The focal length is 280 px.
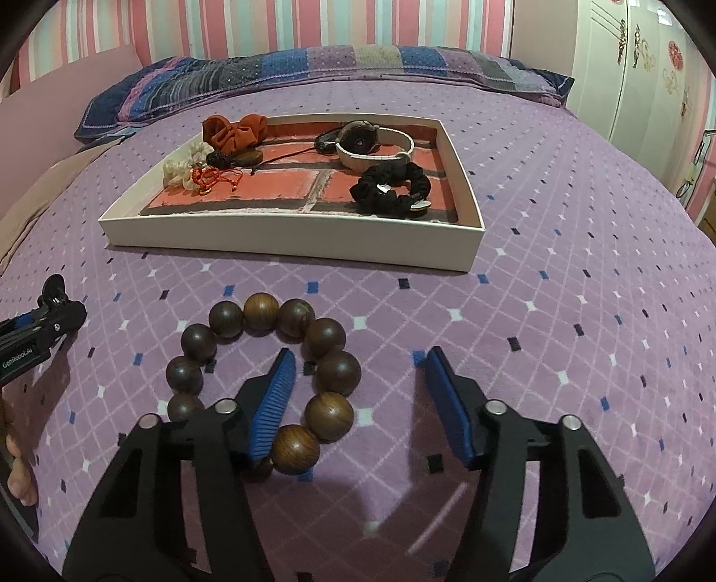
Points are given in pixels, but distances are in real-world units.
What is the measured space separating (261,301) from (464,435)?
11.0 cm

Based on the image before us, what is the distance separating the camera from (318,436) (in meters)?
0.095

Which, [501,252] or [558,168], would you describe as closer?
[501,252]

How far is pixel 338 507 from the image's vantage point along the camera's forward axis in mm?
82

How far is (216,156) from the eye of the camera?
26.3cm

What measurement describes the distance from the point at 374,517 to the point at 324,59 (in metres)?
1.070

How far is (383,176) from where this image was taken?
0.224m

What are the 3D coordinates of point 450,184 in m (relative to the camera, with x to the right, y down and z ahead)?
(0.084, -0.090, 0.227)

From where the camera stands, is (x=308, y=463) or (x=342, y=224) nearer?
(x=308, y=463)

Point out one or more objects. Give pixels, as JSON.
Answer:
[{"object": "white flower-decorated wardrobe", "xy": [640, 58]}]

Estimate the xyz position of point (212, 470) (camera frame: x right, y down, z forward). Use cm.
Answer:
(-3.5, 4.6, 5.0)

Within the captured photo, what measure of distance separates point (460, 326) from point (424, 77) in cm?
98.3

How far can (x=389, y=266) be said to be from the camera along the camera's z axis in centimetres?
17.1

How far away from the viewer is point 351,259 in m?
0.170

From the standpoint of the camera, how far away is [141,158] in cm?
39.1

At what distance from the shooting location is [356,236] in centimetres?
15.6

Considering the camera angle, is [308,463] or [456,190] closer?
[308,463]

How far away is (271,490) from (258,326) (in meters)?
0.080
